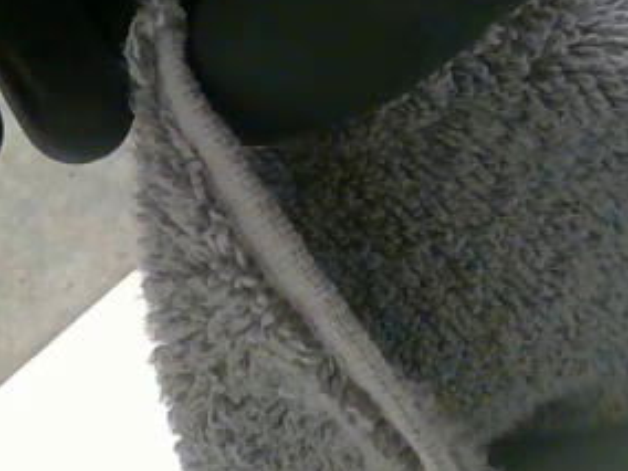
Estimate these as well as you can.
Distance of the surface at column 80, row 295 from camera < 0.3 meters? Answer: Nope.
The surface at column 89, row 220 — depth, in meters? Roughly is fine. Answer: About 0.64 meters.
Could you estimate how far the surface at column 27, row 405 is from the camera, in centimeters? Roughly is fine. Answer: About 55 centimeters.
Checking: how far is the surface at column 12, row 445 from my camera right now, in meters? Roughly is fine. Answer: About 0.51 meters.
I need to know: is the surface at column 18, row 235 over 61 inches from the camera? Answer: Nope.
